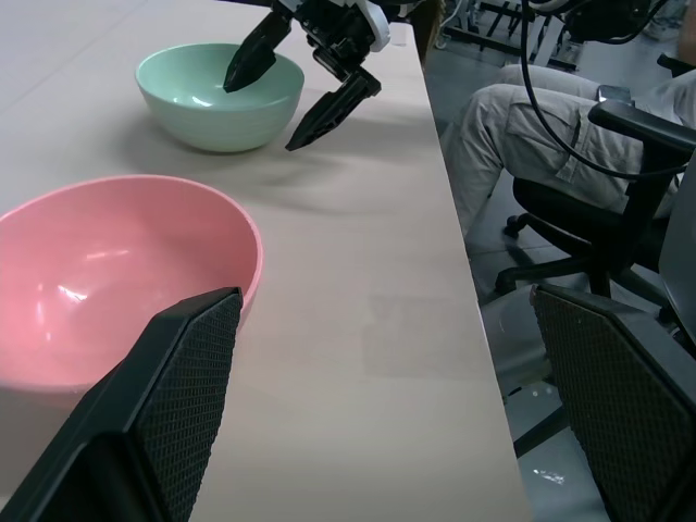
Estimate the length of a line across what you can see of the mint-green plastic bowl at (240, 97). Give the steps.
Physical span ≈ 11.4 cm
Opposite edges: (145, 97), (298, 97)
Span in the image = 298 − 145 = 153 px
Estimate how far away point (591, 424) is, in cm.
7.8
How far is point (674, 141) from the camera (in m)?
0.667
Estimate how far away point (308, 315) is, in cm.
25.3
